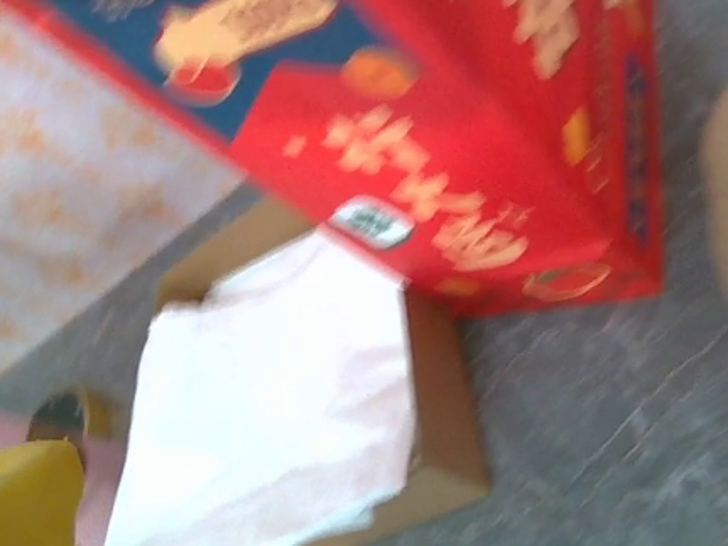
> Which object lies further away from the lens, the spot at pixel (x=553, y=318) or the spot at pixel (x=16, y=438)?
The spot at pixel (x=16, y=438).
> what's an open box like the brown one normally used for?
holding or storing things
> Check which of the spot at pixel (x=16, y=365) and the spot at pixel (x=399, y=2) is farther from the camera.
The spot at pixel (x=16, y=365).
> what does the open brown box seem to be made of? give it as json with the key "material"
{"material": "cardboard"}
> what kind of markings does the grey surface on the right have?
it has pale, streaky lines running across it, a bit like stone veins.
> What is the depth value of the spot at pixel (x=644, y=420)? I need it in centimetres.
About 27.6 centimeters.
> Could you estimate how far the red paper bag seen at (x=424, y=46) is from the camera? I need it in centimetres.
About 17.5 centimeters.
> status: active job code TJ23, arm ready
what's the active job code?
the active job code is TJ23.
